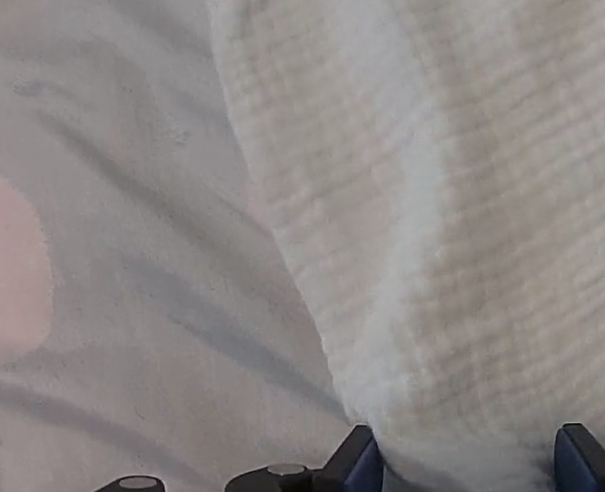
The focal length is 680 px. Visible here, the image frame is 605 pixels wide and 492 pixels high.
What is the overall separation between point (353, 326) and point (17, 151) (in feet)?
0.482

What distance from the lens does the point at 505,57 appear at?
0.166m

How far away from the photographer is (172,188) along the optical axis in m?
0.207

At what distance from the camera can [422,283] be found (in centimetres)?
16.1

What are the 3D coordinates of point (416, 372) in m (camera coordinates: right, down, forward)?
(0.026, 0.030, 0.154)

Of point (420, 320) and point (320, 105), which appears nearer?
point (420, 320)

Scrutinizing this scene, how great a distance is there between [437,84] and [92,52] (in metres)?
0.127

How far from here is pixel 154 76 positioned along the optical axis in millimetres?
214

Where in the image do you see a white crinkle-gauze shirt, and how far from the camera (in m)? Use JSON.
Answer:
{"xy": [560, 82], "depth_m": 0.161}

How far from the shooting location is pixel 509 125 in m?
0.163

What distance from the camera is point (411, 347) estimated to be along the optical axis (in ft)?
0.514

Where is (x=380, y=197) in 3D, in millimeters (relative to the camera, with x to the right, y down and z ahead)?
(20, -12, 174)

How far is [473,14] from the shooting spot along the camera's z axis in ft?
0.559

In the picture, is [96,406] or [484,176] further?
[96,406]

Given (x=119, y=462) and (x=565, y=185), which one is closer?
(x=565, y=185)

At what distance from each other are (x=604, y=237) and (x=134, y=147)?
0.477ft

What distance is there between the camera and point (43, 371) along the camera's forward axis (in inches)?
8.79

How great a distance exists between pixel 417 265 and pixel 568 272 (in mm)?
37
